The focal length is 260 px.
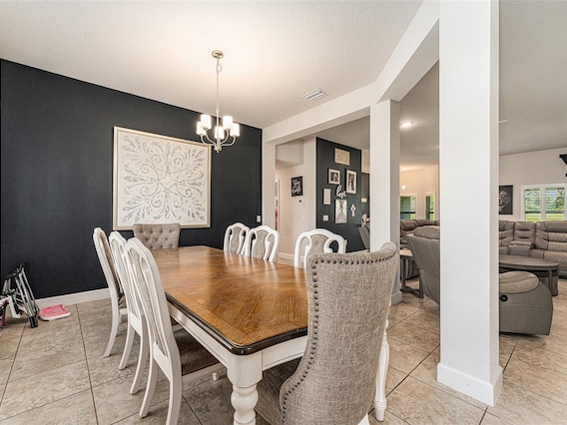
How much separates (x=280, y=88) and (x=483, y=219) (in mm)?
2881

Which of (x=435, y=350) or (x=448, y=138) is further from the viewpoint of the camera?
(x=435, y=350)

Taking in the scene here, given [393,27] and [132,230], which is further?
[132,230]

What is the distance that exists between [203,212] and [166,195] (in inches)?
25.6

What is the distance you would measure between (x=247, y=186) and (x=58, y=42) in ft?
10.1

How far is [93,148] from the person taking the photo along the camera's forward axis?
340 cm

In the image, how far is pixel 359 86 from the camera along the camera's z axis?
3505mm

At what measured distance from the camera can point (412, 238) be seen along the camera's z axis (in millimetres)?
2918

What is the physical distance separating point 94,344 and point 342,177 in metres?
5.85

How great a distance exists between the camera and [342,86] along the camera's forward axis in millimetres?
3505

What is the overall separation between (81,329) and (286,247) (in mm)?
4700

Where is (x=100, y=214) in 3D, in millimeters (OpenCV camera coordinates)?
(-2432, 31, 3436)

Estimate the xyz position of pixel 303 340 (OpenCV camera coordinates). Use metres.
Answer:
(0.08, 0.50, 1.03)

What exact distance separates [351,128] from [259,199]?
7.78 ft

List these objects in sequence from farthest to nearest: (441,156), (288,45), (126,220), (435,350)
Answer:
(126,220), (288,45), (435,350), (441,156)

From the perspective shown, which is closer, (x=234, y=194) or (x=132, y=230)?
(x=132, y=230)

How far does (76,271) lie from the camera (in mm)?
3265

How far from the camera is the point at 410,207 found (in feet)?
32.9

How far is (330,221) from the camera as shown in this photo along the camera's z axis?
251 inches

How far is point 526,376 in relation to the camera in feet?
6.05

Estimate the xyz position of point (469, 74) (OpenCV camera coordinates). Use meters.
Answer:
(1.13, -0.84, 1.64)

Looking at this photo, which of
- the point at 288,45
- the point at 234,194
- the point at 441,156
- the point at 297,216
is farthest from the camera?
the point at 297,216

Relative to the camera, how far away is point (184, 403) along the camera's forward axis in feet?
5.04
